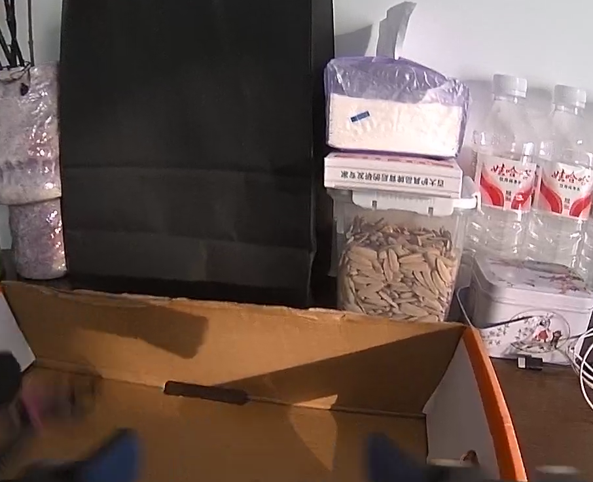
What's the camera depth reading for the surface at (407, 290)?
Answer:
39.0 cm
So how far away from us is the surface at (326, 52) in this picture?
Answer:
38.5 cm
Where along the depth axis is the surface at (232, 16), counting from the camera?
Answer:
36.9 cm
